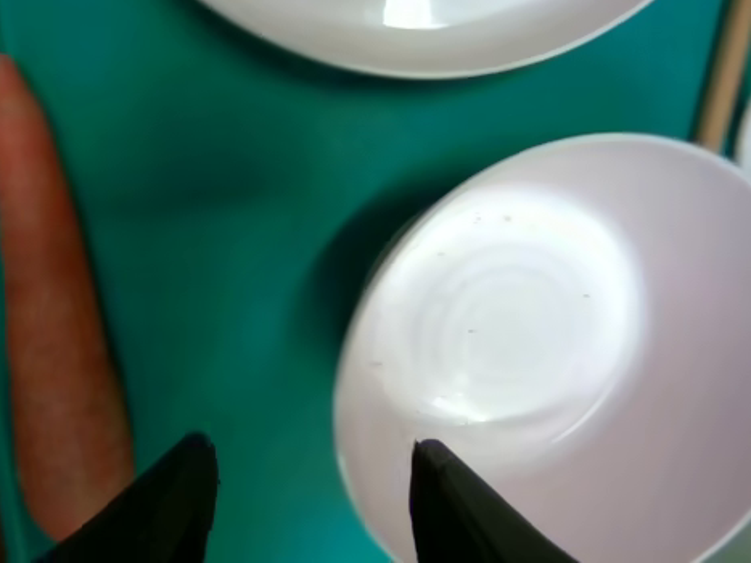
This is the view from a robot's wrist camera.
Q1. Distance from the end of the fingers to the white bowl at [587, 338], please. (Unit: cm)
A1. Looks like 11.4 centimetres.

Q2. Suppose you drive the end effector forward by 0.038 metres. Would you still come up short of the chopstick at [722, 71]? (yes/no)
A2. yes

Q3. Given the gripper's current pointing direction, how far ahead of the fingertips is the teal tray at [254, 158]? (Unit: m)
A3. Approx. 0.076 metres.

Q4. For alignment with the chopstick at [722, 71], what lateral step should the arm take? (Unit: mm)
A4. 120 millimetres to the right or so.

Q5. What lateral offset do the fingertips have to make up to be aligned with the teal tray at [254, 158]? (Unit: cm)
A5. Roughly 1.6 centimetres to the left.

